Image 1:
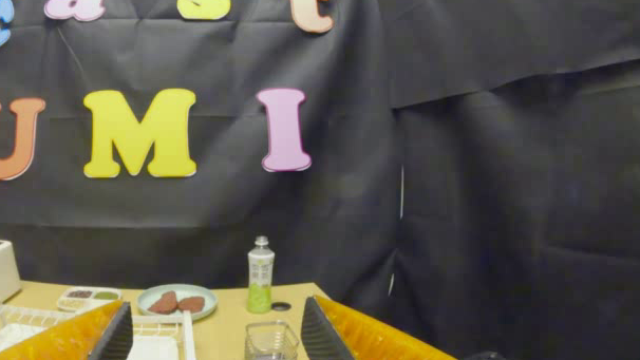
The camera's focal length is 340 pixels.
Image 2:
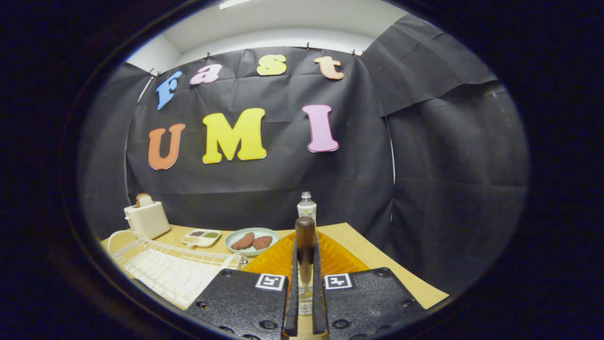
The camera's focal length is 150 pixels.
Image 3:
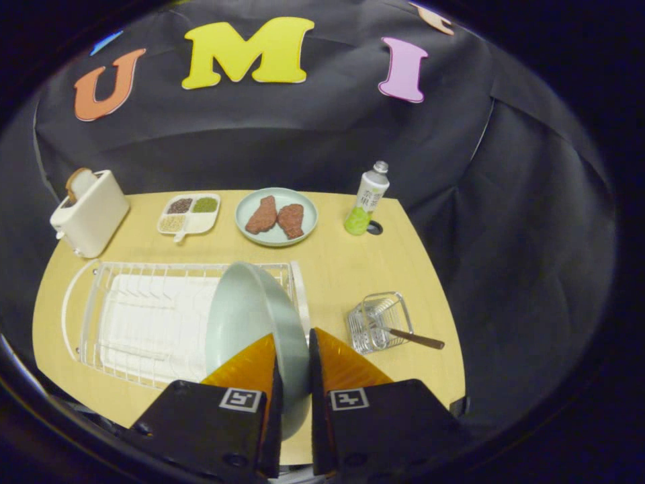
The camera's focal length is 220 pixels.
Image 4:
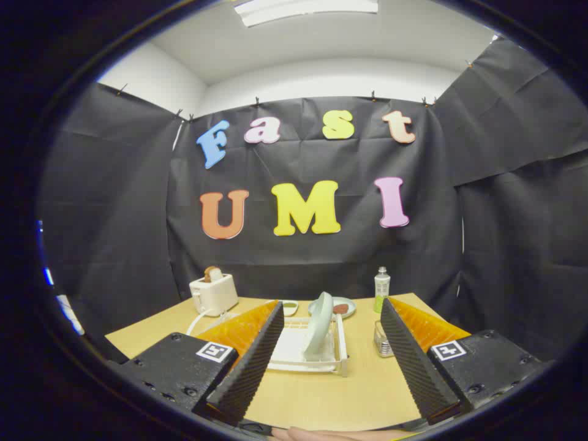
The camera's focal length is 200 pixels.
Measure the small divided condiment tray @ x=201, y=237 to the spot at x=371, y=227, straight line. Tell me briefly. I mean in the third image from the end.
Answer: Somewhere around 35.2 in.
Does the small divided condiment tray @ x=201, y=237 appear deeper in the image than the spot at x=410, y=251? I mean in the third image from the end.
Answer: no
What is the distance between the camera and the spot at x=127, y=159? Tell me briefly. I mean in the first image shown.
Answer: It's 35.5 in away.
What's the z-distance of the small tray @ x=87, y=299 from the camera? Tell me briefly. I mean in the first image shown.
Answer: I'd estimate 25.9 in.
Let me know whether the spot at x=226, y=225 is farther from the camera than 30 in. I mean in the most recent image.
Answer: yes
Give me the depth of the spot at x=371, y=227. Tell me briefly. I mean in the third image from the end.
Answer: Around 31.5 in.
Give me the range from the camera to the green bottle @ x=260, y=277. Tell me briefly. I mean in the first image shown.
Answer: Roughly 29.7 in from the viewpoint.
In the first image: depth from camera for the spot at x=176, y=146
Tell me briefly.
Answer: The camera is 38.2 in from the spot at x=176, y=146.
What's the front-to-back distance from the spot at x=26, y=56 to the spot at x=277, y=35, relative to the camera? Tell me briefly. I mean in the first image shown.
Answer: 15.2 in, approximately.
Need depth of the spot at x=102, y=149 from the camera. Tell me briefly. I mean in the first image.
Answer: The spot at x=102, y=149 sits about 34.1 in away.
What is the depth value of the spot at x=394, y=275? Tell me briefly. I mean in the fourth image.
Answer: The depth is 36.3 in.
